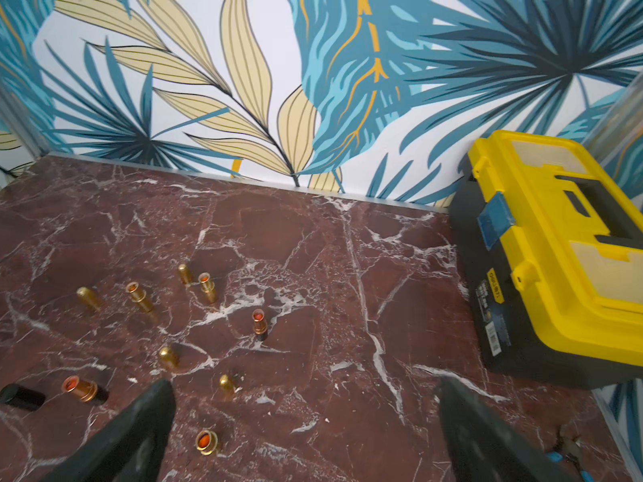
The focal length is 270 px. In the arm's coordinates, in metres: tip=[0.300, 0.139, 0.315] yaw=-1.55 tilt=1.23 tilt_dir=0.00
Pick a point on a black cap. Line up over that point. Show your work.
Black cap: pixel (15, 395)
Going straight down, the gripper lands at: (293, 478)
Gap right in the picture ~ -0.327 m
Gap up in the picture ~ 0.062 m
Picture right, in the arm's axes = (cos(yaw), sin(yaw)) = (cos(-1.55), sin(-1.55)) = (0.021, -1.000)
Picture up, in the arm's axes = (-sin(yaw), cos(yaw)) = (1.000, 0.021)
Move = gap right * picture right + gap up * picture up = -0.327 * (0.021, -1.000) + 0.062 * (1.000, 0.021) = (0.055, 0.328) m
New position = tip + move = (0.300, 0.139) + (0.055, 0.328) = (0.355, 0.467) m
Length of the move = sqrt(0.055**2 + 0.328**2) = 0.333 m
Already lined up (within 0.02 m)? 0.333 >= 0.02, so no
